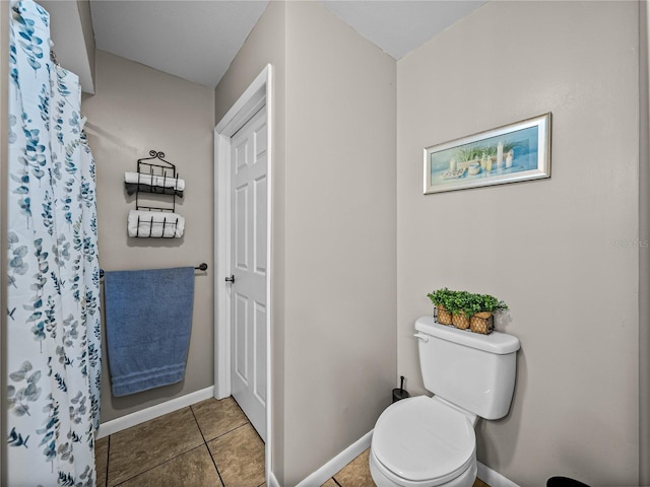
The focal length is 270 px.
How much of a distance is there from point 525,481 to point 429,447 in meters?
0.59

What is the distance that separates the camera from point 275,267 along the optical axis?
1.31 metres

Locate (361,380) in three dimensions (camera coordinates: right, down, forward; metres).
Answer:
(0.20, 0.77, 1.53)

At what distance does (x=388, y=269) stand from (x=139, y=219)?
1.55m

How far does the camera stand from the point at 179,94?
1933 mm

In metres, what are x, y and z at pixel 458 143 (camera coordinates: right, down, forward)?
(0.69, -0.52, 1.42)

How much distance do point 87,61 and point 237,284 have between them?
144 cm

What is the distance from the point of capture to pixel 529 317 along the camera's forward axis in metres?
1.20

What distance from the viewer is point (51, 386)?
2.35ft

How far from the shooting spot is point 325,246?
4.49 ft

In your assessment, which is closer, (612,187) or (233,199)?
(612,187)

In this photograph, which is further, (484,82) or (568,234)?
(484,82)

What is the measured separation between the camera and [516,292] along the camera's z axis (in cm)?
124

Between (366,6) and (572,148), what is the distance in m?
1.15

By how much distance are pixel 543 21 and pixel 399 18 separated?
0.65 meters

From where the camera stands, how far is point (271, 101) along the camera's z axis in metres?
1.31

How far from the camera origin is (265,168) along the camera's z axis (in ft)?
5.10

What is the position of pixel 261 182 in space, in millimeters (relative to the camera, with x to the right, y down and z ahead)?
(-376, -364, 1622)

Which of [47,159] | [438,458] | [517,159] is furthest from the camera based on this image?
[517,159]

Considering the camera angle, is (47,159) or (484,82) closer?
(47,159)

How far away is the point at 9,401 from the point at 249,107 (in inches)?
60.5

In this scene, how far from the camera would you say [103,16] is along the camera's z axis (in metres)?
1.41

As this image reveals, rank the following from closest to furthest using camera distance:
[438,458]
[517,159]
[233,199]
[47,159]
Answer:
[47,159]
[438,458]
[517,159]
[233,199]
